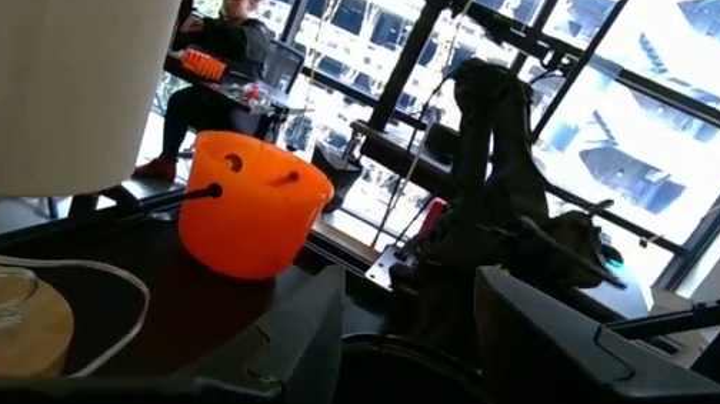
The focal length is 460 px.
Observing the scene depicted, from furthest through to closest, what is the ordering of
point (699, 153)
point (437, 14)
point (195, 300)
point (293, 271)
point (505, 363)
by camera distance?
point (699, 153)
point (437, 14)
point (293, 271)
point (195, 300)
point (505, 363)

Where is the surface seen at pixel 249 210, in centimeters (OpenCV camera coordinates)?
(-11.9, 0.9, 49.4)

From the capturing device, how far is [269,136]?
226.2 cm

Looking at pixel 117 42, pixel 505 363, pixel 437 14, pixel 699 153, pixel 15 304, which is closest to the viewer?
pixel 505 363

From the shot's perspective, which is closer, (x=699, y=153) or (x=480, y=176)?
(x=480, y=176)

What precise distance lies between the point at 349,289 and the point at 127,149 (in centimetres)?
42.5

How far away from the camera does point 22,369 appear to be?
0.285m

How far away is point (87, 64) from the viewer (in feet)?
0.689

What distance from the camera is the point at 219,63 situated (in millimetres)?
1995

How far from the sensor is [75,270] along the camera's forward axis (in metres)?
0.436

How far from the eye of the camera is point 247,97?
193.0 cm

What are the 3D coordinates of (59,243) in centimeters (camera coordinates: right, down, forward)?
(-30.1, 4.2, 45.5)

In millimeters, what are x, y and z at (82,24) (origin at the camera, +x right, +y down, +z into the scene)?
(-121, -77, 200)

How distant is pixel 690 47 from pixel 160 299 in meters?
3.386

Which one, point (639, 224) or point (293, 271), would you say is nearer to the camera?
point (293, 271)

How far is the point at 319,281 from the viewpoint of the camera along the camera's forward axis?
0.308 feet

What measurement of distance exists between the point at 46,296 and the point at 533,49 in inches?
42.38

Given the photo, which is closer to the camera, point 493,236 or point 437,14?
point 493,236

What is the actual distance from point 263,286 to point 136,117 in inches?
13.16

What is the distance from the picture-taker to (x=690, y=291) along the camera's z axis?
2992 millimetres

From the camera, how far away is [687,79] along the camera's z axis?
2848 mm

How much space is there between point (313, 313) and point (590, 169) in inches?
135.03

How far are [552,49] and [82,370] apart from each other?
110.2 cm
